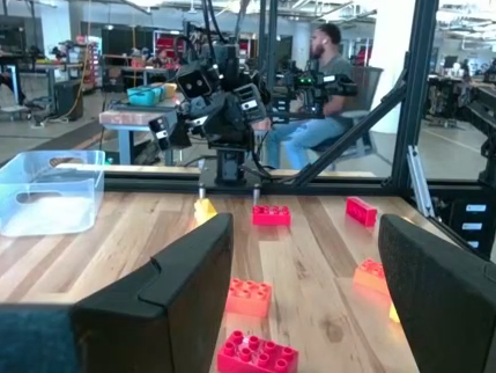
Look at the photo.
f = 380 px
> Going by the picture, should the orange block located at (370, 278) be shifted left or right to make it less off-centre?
Left
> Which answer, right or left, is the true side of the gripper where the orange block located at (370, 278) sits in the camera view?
Right
